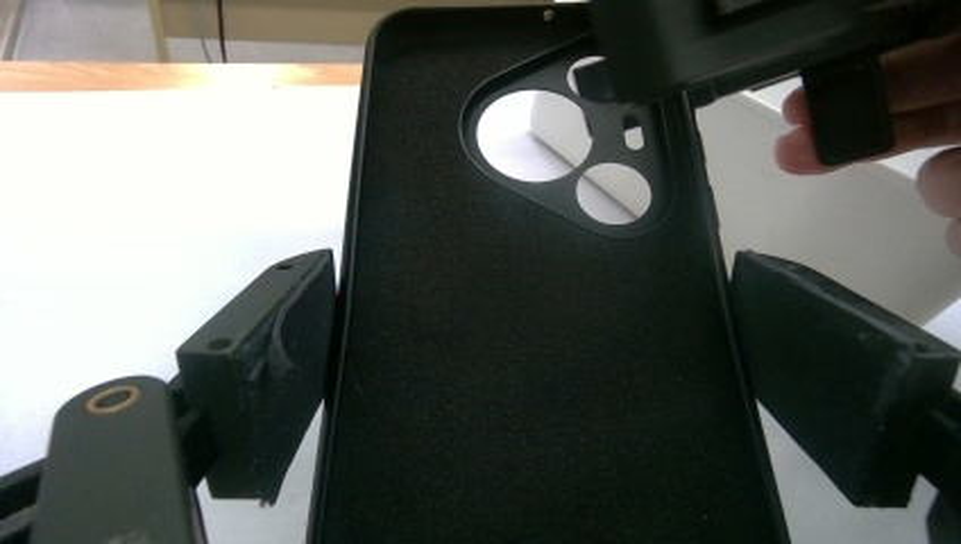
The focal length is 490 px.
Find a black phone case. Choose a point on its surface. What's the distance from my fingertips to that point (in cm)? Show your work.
Where the fingertips would meet: at (524, 281), depth ~ 11.2 cm
Black phone case: at (542, 413), depth ~ 8.3 cm
Ahead = object depth - fingertip depth = 8.3 - 11.2 = -2.9 cm
Right of the fingertips ~ 0.1 cm
Down from the fingertips ~ 2.2 cm
Total distance = sqrt(ahead**2 + right**2 + down**2) = sqrt((-2.9)**2 + 0.1**2 + 2.2**2) = 3.6 cm
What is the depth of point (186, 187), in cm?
24.8
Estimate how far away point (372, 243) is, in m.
0.095
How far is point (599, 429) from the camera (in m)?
0.081
